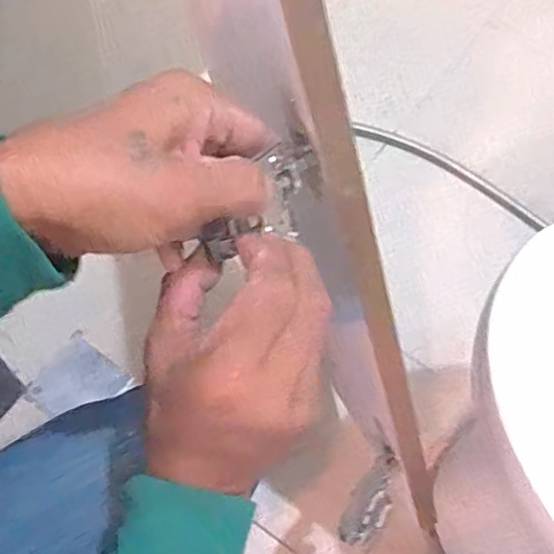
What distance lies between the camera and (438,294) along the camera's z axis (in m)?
0.95

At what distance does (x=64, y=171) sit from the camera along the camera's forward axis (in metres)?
0.26

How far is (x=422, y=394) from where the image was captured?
84.1 centimetres

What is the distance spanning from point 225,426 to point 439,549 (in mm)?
575

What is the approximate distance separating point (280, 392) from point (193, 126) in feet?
0.40

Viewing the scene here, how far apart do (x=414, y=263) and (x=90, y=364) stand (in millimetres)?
498

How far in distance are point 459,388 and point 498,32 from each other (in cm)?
70.2

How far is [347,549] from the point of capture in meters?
0.73

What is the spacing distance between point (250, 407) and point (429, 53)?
1034 millimetres

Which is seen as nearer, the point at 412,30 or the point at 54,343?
the point at 54,343

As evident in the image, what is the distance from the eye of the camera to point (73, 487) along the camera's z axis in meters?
0.46

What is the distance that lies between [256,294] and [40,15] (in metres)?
0.48

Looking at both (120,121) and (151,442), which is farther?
(151,442)

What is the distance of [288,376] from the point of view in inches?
11.01

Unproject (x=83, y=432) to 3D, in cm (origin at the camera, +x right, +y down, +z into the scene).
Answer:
(-16.0, 12.9, 49.8)

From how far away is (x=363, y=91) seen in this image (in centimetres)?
108.5

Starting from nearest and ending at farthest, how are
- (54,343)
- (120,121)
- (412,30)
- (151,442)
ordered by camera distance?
1. (120,121)
2. (151,442)
3. (54,343)
4. (412,30)

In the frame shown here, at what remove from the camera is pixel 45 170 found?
0.26 meters

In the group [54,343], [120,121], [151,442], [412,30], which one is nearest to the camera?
[120,121]

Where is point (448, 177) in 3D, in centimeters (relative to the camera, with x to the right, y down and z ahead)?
(25.0, -13.8, 98.5)

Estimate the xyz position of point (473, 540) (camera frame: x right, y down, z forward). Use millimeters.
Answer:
(213, 286, 658)

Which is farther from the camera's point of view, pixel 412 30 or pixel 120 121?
pixel 412 30

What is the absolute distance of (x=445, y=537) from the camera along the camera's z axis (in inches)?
27.26
